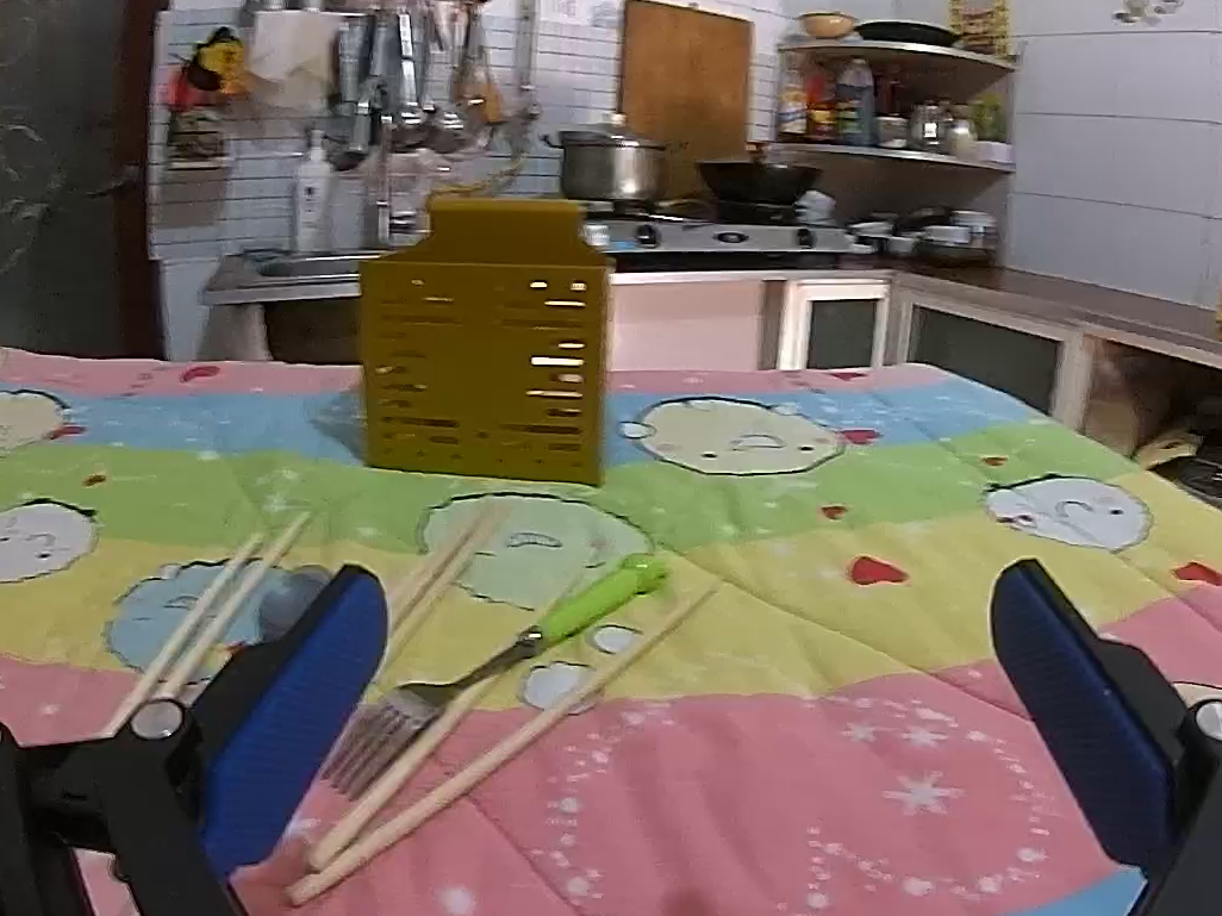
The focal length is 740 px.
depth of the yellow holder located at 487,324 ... 42cm
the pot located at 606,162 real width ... 23cm
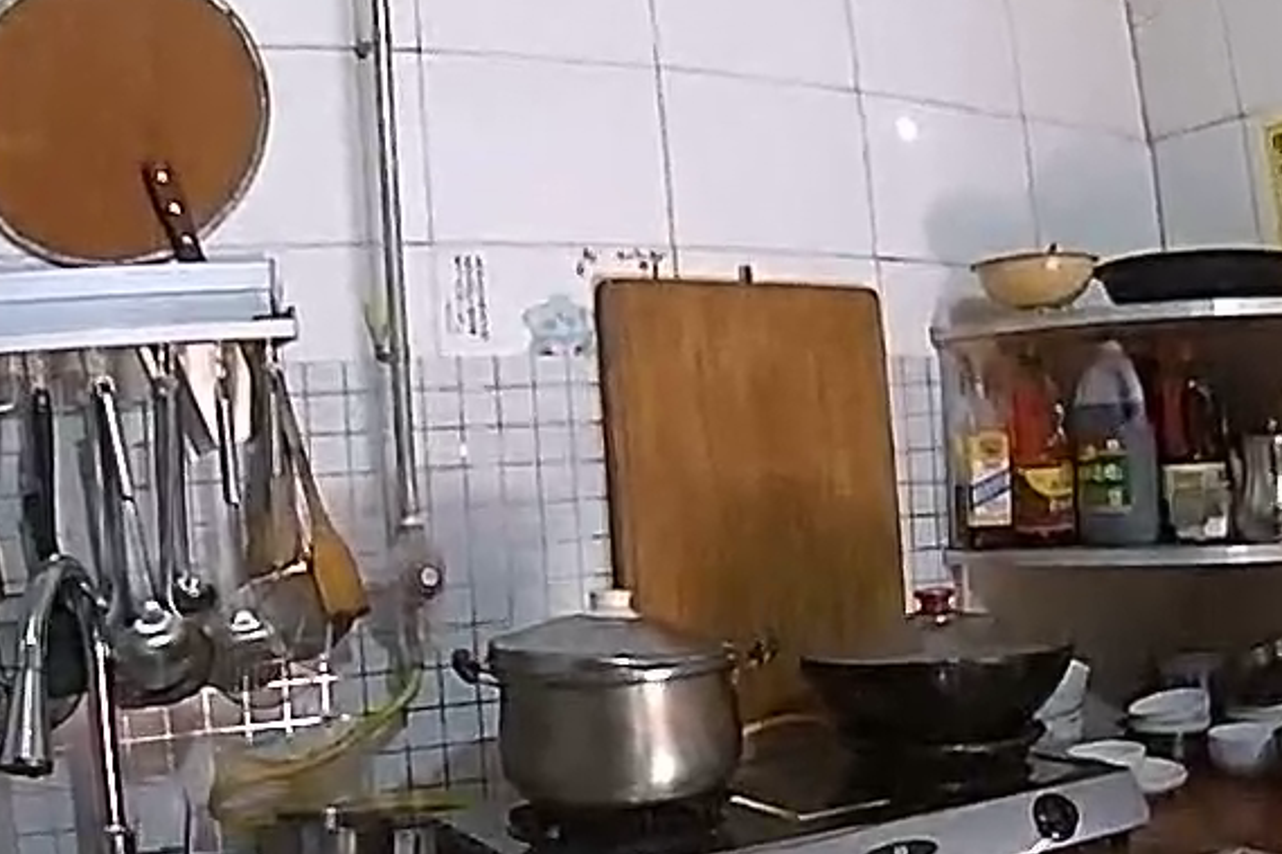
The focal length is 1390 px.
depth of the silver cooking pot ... 130cm
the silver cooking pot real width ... 26cm
